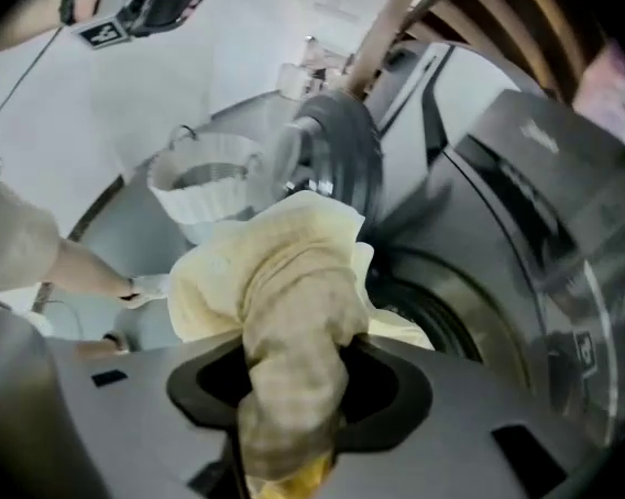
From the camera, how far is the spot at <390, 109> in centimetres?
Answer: 44.9 centimeters
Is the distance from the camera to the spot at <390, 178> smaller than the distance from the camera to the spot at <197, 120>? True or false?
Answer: true
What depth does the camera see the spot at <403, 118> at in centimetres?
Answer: 40.4 centimeters
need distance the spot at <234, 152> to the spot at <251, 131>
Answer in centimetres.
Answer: 126.3 centimeters
